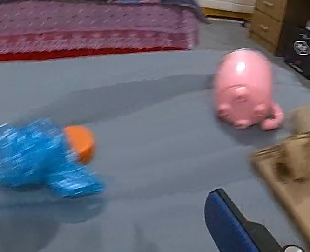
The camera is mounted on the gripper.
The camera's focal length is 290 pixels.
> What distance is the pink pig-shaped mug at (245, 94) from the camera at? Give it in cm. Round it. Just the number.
31
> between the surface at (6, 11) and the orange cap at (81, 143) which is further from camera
surface at (6, 11)
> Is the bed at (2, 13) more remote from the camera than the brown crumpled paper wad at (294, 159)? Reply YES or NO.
YES
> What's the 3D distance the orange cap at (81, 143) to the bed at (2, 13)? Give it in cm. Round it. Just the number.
96
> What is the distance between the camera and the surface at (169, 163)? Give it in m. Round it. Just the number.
0.27
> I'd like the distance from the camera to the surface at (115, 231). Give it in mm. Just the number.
204
